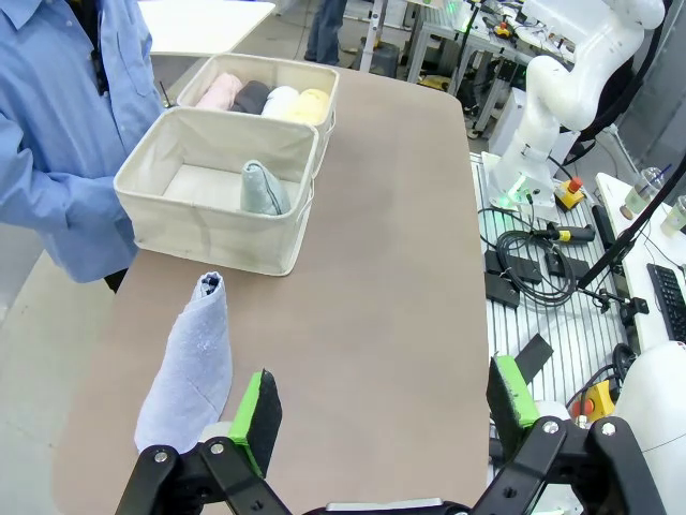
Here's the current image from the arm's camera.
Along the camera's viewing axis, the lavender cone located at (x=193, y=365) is 40.7 cm out.
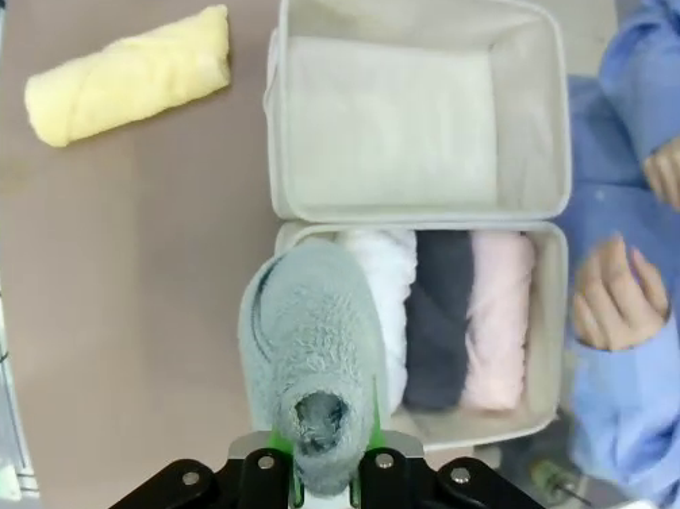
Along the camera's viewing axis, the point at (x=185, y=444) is 55.0 cm out.
